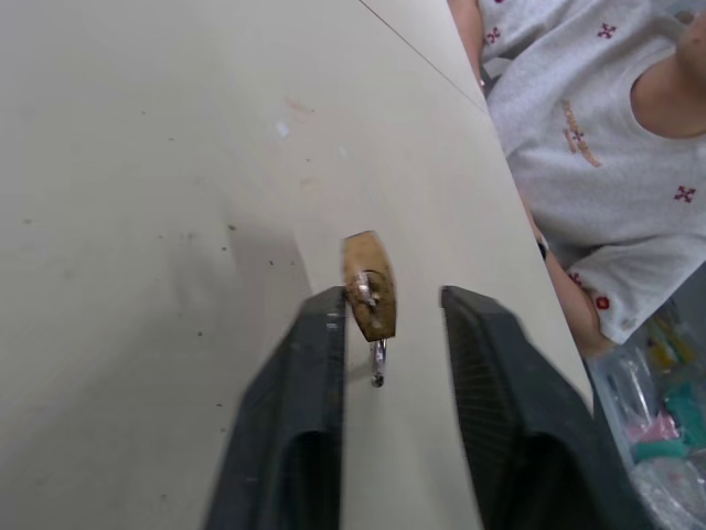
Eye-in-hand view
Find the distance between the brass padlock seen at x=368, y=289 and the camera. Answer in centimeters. 10.0 cm
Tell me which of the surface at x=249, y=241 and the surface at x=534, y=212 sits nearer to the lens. the surface at x=249, y=241
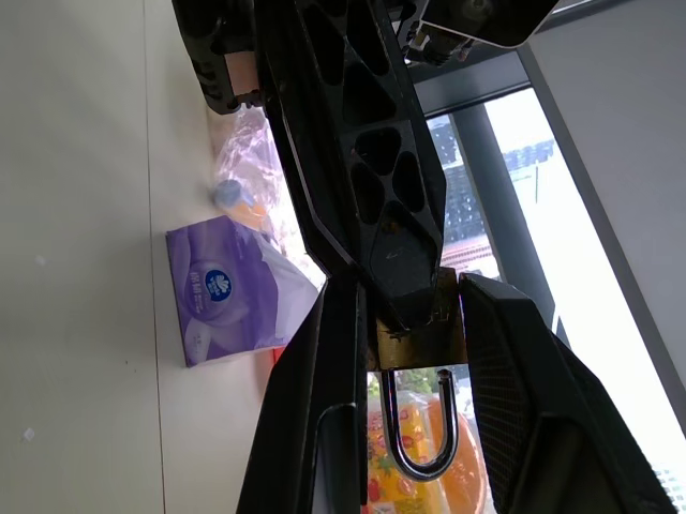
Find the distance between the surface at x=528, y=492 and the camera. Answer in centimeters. 6.3 cm
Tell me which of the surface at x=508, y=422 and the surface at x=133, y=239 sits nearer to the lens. the surface at x=508, y=422
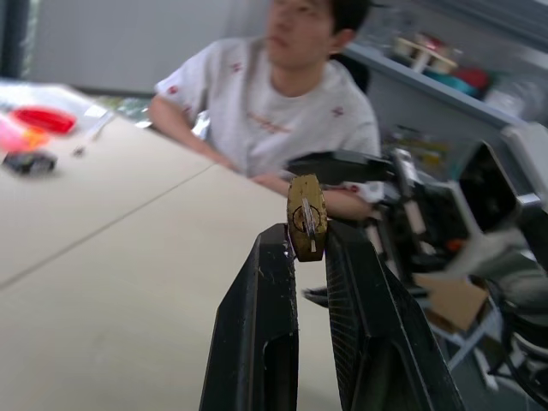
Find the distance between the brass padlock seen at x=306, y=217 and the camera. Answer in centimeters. 9.8 cm
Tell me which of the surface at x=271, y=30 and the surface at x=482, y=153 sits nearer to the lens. the surface at x=482, y=153
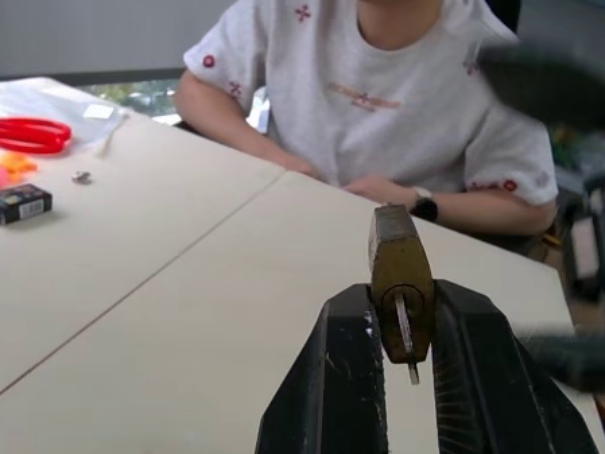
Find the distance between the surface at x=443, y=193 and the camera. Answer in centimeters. 82.8 cm
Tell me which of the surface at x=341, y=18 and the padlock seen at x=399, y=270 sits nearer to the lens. the padlock seen at x=399, y=270
